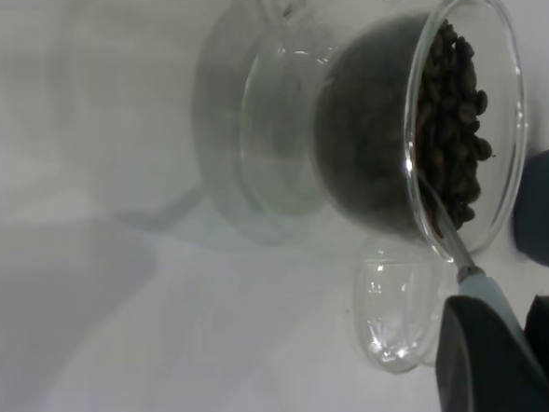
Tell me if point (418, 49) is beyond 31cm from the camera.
nope

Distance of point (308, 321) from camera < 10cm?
nope

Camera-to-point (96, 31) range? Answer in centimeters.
18.1cm

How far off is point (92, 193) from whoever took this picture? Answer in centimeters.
18.3cm

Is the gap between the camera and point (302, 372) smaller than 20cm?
nope

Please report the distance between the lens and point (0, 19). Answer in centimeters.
16.0cm

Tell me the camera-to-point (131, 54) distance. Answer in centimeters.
19.1cm

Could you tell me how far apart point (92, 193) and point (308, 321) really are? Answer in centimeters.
12.8cm

